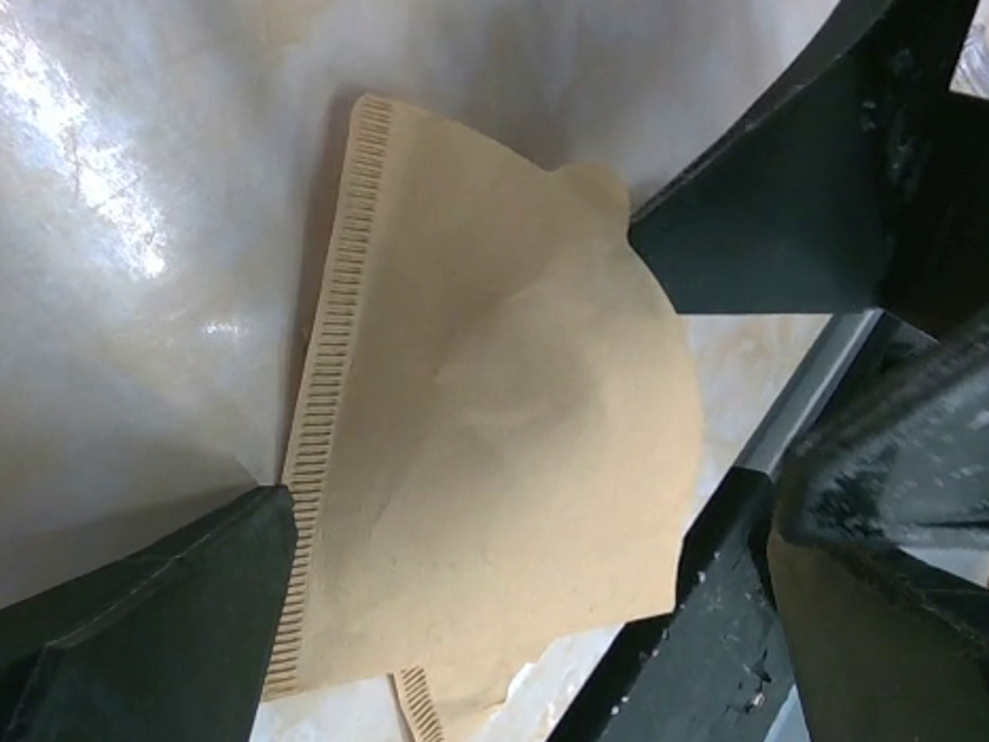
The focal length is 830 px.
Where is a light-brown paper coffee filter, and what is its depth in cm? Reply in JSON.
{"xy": [496, 448], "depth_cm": 17.9}
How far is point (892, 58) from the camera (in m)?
0.162
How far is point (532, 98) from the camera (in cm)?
17.8
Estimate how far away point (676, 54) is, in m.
0.213
